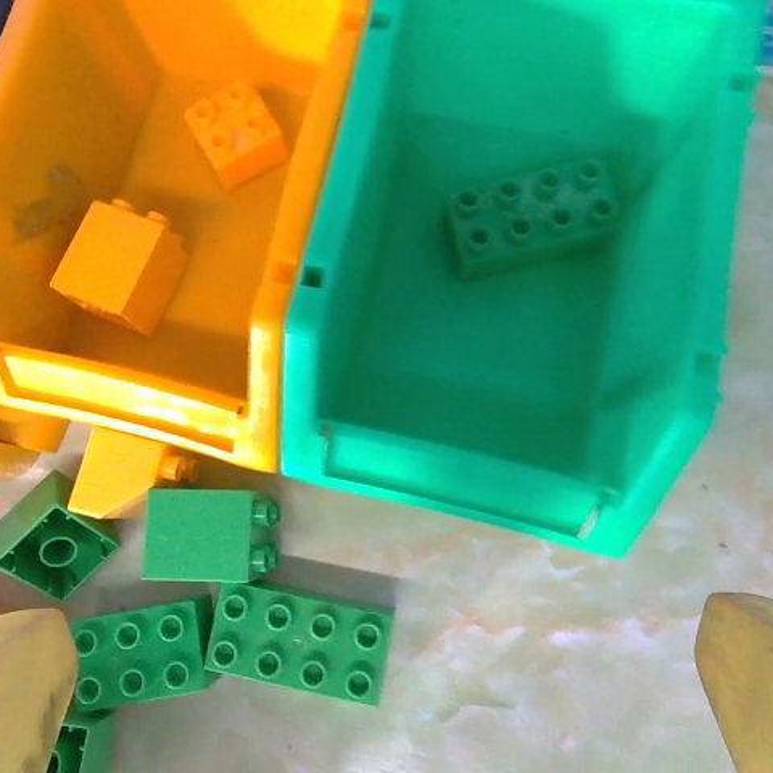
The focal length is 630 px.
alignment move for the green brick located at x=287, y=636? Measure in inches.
Left by 1.2 inches; down by 3.9 inches.
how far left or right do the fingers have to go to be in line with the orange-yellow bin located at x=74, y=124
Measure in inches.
Left by 4.6 inches.
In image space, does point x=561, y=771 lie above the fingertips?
No.
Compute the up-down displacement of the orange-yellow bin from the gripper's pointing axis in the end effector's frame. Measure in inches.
Up by 2.5 inches.
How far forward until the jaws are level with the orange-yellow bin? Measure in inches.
7.5 inches.
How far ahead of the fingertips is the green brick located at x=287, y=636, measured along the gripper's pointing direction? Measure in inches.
3.7 inches.
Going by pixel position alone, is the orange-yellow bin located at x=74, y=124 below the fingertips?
No.
